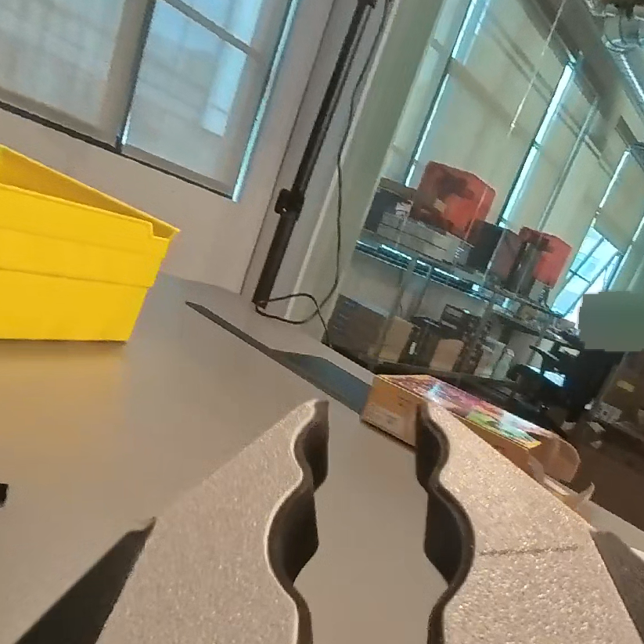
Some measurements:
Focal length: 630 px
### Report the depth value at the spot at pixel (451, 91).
4.85 m

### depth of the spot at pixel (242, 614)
0.08 m

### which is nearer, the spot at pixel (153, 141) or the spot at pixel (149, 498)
The spot at pixel (149, 498)

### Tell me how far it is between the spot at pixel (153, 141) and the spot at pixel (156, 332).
3.00 m

